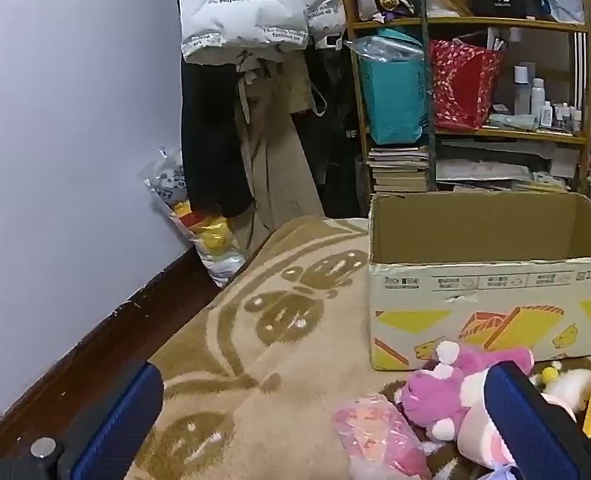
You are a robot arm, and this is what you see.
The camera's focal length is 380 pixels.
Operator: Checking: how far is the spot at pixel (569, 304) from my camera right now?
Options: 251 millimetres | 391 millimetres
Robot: 251 millimetres
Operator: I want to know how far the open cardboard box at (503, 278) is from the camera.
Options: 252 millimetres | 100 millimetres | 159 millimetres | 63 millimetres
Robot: 252 millimetres
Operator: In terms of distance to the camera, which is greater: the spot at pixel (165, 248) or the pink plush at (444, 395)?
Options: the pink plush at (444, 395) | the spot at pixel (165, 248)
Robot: the spot at pixel (165, 248)
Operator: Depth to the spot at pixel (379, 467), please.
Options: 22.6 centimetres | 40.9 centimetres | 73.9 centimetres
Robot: 22.6 centimetres
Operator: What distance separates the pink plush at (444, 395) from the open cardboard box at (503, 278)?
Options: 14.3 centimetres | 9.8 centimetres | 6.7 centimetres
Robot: 9.8 centimetres
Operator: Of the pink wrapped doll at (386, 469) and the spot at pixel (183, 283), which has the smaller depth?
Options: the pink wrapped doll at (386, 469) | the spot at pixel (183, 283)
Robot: the pink wrapped doll at (386, 469)
